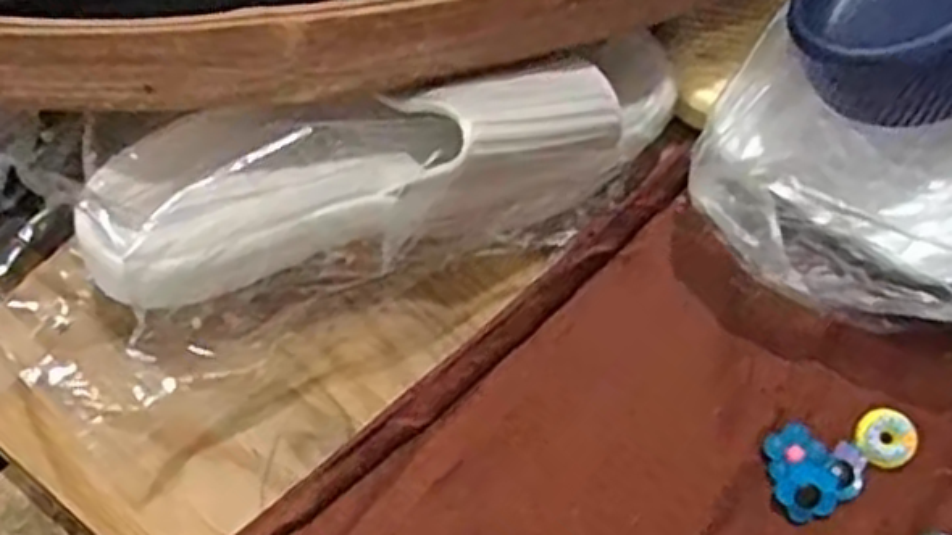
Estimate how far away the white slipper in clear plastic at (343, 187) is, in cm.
42.3
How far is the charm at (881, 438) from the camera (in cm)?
42.3
